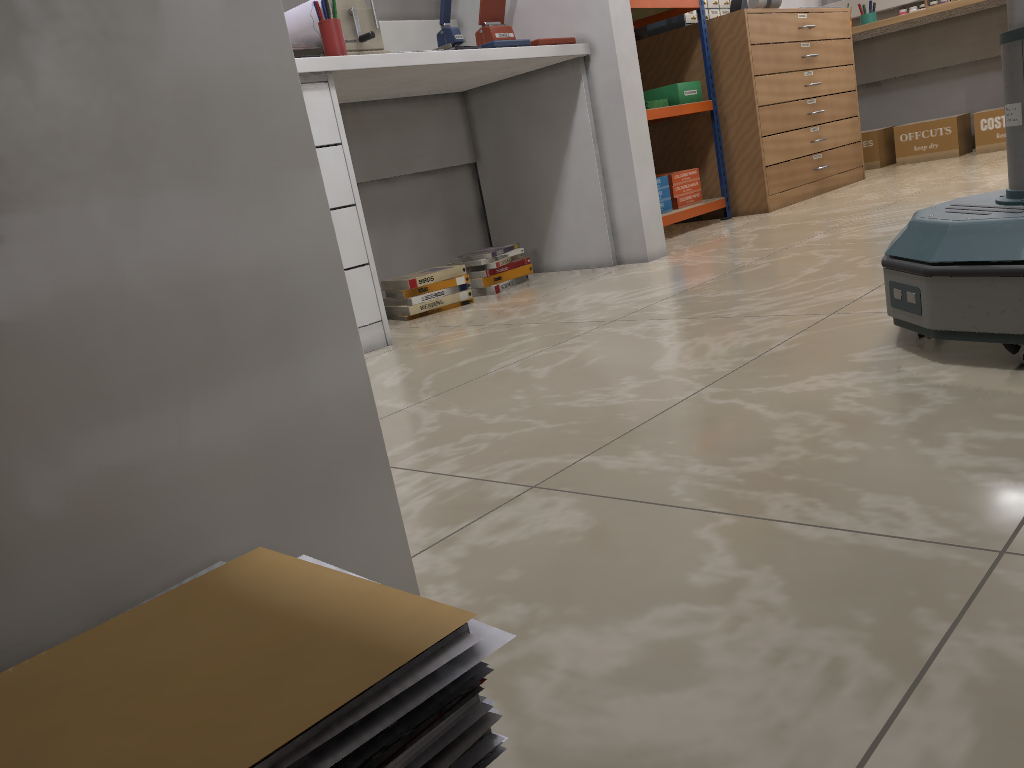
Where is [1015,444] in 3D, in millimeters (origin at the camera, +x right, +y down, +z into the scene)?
(550, 66, 970)

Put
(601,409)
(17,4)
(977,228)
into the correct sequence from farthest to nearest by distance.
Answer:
(601,409) → (977,228) → (17,4)

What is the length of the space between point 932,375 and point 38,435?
44.84 inches

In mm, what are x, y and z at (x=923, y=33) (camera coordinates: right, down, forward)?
(2448, -2085, 5277)

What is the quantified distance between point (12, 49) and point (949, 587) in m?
0.772

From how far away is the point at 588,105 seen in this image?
9.879ft

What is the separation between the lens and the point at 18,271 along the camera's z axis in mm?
537

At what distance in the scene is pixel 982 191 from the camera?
10.535ft

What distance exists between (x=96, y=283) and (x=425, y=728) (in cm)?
35.4

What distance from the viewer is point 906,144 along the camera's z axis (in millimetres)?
5098

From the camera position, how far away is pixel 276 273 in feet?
2.181

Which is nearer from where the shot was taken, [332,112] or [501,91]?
[332,112]

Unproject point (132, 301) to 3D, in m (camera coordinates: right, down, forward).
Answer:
(-0.251, -0.055, 0.587)

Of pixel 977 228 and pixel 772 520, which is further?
pixel 977 228

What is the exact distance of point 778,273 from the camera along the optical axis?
233.7 centimetres

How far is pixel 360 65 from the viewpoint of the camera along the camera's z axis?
7.505ft

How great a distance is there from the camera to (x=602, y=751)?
1.978ft

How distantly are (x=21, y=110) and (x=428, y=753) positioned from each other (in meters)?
0.442

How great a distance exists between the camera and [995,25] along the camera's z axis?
16.476 feet

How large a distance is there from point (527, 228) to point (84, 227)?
112.03 inches

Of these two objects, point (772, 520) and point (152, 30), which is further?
point (772, 520)

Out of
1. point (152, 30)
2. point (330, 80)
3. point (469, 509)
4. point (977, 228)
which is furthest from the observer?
point (330, 80)

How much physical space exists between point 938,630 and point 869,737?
0.458 ft
